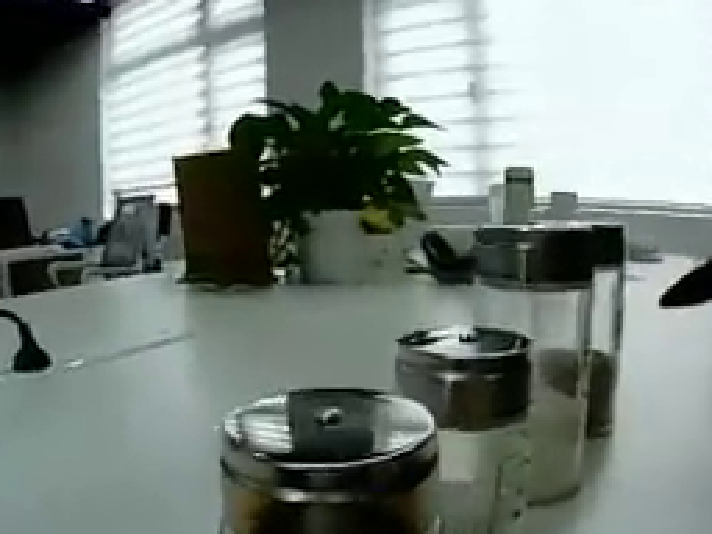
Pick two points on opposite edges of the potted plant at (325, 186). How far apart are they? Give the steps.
Actual size ≈ 29.7 cm
Edges: (268, 210), (423, 148)
Apparent size = √((423 - 268)² + (210 - 148)²) = 167 px
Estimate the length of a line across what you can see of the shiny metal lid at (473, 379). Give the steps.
Actual size ≈ 4.0 cm
Edges: (396, 379), (529, 379)
Apparent size = 529 - 396 = 133 px
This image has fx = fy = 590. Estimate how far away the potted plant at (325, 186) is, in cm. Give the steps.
Depth = focal length · actual size / apparent size = 590 · 29.7 / 167 = 104.9 cm
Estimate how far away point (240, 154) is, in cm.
100.1
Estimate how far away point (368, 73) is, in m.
2.659
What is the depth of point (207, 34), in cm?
331.4
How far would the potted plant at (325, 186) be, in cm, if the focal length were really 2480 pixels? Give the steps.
Depth = focal length · actual size / apparent size = 2480 · 29.7 / 167 = 441.1 cm
